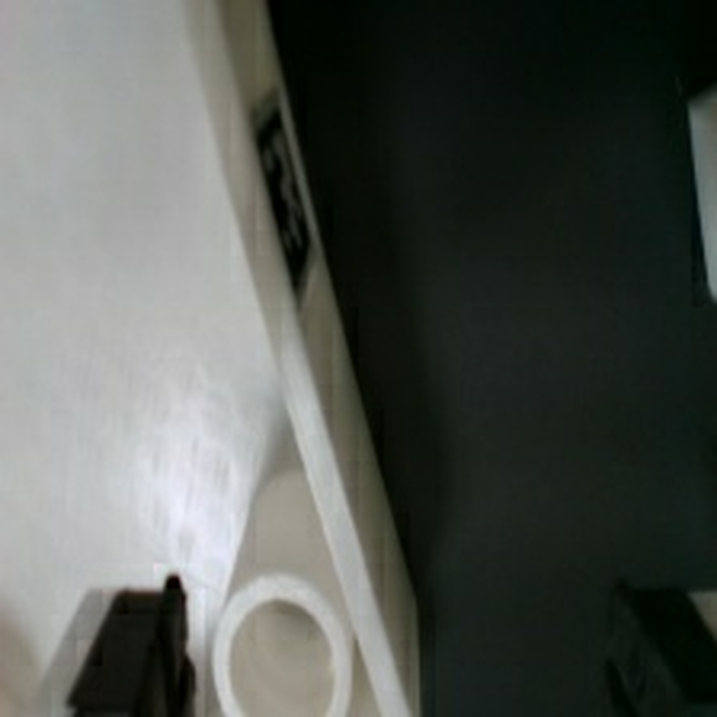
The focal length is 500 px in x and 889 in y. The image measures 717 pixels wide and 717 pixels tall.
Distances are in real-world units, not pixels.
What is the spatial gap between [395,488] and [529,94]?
6.7 centimetres

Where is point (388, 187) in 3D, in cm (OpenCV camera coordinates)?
(0.6, -2.2, 12.1)

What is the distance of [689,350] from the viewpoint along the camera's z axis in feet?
0.424

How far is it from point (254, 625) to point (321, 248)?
6.0 centimetres

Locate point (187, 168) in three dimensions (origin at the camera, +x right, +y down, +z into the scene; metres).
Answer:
(-0.043, -0.025, 0.123)

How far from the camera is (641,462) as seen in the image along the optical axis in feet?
0.452

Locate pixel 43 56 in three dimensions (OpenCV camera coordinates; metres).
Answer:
(-0.074, -0.039, 0.117)

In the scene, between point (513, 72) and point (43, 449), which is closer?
point (513, 72)

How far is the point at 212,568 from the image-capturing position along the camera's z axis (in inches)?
5.94

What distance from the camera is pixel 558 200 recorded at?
121mm

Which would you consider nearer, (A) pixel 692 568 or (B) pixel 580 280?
(B) pixel 580 280

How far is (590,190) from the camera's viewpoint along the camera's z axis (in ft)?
0.395

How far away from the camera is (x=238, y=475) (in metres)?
0.143

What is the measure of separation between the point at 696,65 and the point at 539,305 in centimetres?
4.4

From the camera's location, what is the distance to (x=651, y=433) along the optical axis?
136 millimetres

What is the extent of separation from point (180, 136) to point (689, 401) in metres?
0.134

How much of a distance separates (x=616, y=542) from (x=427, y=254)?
0.074m

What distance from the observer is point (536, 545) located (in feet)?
0.476

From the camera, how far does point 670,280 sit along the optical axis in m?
0.125

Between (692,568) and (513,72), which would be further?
(692,568)

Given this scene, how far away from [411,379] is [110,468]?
0.086m
